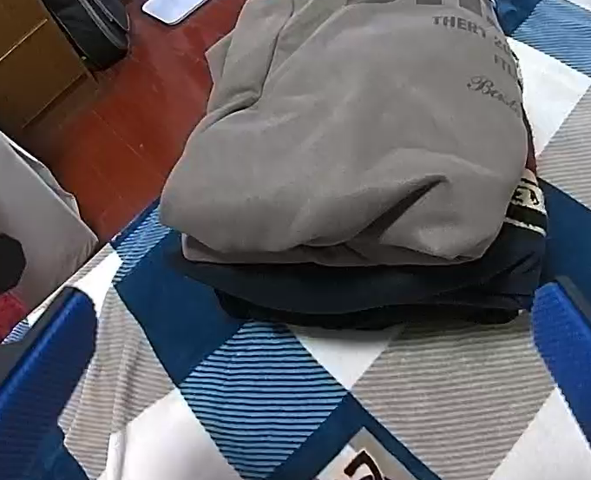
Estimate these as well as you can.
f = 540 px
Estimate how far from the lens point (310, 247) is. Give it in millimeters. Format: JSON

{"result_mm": 381}

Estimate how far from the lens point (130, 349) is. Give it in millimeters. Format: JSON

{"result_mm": 575}

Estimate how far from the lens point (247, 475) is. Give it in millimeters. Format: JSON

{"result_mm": 487}

